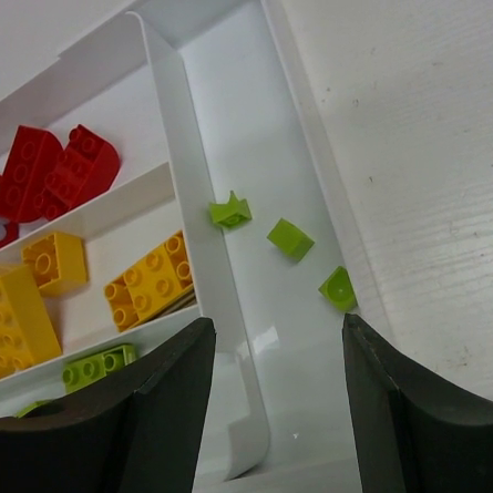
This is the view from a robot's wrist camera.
closer object to fingertips the green brick at column 287, row 237 vs the yellow square brick at column 53, row 257:
The green brick
